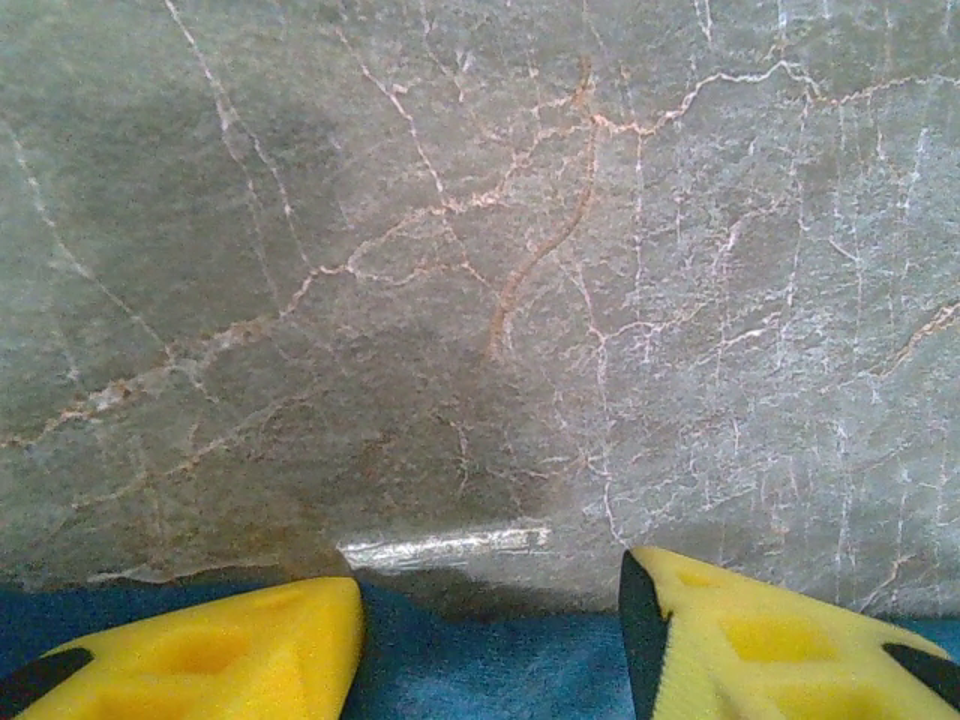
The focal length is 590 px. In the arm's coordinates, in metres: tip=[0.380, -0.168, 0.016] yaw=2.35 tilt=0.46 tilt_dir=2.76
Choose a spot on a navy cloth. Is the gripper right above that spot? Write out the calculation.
Navy cloth: pixel (428, 666)
Where the gripper would land: (464, 557)
Gap right in the picture: about -0.009 m
Gap up in the picture: about -0.015 m
Picture right, in the arm's axes = (cos(yaw), sin(yaw)) = (cos(2.35), sin(2.35)) = (-0.703, 0.711)
Picture up, in the arm's axes = (-sin(yaw), cos(yaw)) = (-0.711, -0.703)
Move = gap right * picture right + gap up * picture up = -0.009 * (-0.703, 0.711) + (-0.015) * (-0.711, -0.703) = (0.017, 0.004) m
New position = tip + move = (0.380, -0.168) + (0.017, 0.004) = (0.397, -0.164) m
Length of the move = sqrt(0.017^2 + 0.004^2) = 0.017 m
Lined up (within 0.02 m)? 0.017 < 0.02, so yes
